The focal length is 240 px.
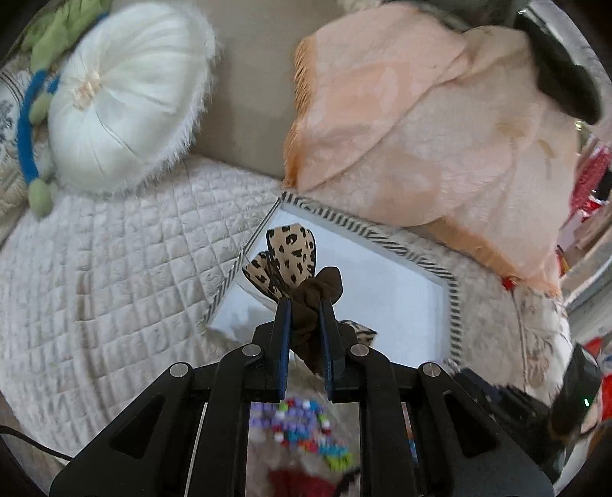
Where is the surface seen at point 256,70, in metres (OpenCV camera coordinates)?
(-0.080, -0.310, 0.312)

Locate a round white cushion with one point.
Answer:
(122, 99)

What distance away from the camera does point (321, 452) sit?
0.17 m

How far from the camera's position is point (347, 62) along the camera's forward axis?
0.27m

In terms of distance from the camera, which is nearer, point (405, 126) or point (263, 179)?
point (405, 126)

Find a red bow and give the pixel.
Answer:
(302,484)

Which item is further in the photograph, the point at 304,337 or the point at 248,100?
the point at 248,100

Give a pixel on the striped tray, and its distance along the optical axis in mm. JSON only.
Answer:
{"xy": [453, 290], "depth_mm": 321}

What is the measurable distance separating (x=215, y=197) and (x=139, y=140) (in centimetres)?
16.0

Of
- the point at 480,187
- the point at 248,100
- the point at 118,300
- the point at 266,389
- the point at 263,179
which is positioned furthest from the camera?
the point at 263,179

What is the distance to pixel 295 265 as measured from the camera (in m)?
0.16

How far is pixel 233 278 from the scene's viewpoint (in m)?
0.27

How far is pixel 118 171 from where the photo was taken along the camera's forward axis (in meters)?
0.26

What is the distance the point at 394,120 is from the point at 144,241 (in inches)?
16.09

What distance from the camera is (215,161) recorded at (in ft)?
1.44

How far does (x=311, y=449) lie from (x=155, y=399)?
0.687 ft

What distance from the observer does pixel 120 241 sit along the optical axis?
0.866 feet

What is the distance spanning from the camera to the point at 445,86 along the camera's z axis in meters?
0.28

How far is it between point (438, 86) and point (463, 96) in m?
0.05

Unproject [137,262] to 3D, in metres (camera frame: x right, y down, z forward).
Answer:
(-0.219, 0.015, 0.258)

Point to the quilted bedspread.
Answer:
(96, 286)

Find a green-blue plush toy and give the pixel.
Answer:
[38,114]
